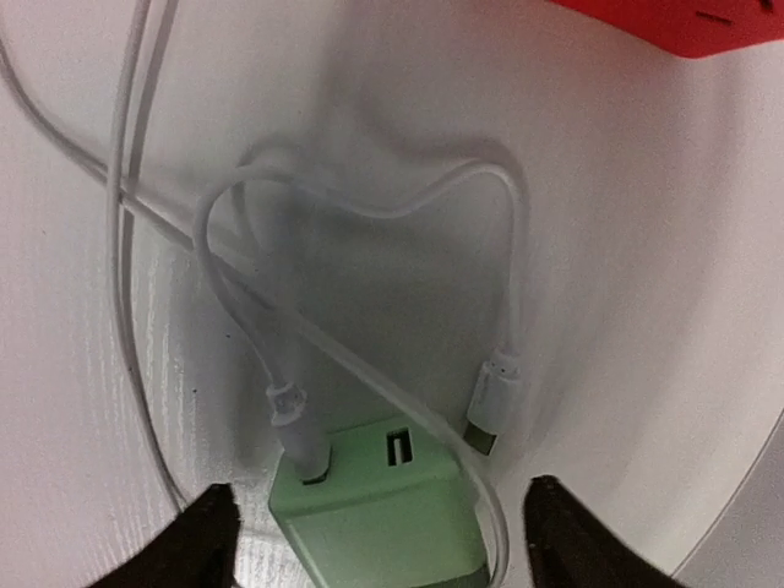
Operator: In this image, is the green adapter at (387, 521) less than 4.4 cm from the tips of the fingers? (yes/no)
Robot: Yes.
